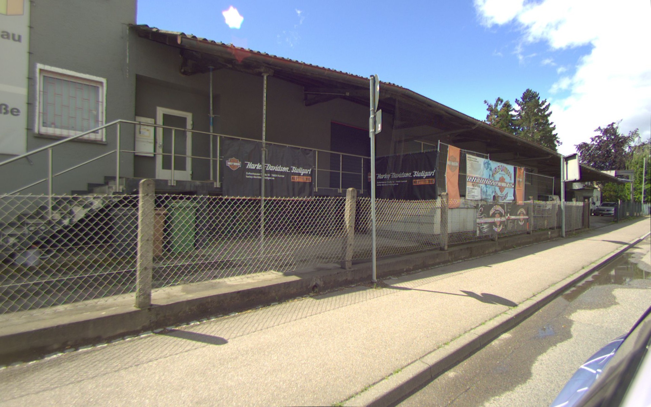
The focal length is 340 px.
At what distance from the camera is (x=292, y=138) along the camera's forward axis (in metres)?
11.2

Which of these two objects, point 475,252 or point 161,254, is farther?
point 475,252

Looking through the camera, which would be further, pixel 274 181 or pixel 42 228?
pixel 274 181

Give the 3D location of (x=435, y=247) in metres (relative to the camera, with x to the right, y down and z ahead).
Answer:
(2.92, 1.18, 8.58)

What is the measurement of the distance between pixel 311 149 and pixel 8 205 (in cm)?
673

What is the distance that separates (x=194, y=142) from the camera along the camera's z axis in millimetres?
9522

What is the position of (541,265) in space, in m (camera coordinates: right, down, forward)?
(4.84, 1.39, 7.39)

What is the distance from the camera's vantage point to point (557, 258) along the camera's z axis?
27.4ft

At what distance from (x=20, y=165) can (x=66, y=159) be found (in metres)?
0.75

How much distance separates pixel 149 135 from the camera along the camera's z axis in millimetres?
8614

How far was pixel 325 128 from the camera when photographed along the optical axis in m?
12.2

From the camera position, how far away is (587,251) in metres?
9.71

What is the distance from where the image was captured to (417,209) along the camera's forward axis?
980cm

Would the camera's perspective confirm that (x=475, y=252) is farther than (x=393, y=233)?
No

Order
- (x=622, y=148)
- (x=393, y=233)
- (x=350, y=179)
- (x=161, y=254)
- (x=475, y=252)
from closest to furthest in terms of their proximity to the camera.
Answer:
(x=161, y=254) < (x=475, y=252) < (x=393, y=233) < (x=350, y=179) < (x=622, y=148)

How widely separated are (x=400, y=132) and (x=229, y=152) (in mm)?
9480

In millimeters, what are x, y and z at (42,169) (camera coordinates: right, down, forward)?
(-5709, -602, 6900)

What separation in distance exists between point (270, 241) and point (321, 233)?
2.13 metres

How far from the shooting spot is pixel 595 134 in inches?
2614

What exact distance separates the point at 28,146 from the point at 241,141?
4.20m

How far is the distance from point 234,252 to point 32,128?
473 centimetres

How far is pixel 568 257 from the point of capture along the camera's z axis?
28.1ft

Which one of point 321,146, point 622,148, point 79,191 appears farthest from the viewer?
point 622,148
